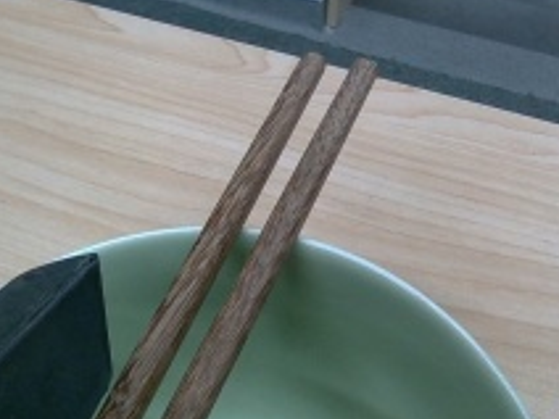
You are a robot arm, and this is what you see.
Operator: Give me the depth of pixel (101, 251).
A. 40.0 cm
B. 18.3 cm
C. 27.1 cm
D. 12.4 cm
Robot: D
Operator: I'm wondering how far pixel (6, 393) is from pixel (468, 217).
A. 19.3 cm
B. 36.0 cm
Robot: A
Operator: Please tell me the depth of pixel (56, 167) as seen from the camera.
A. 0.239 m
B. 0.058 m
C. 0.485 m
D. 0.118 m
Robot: A
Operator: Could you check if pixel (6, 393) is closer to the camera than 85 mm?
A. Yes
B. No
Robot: A
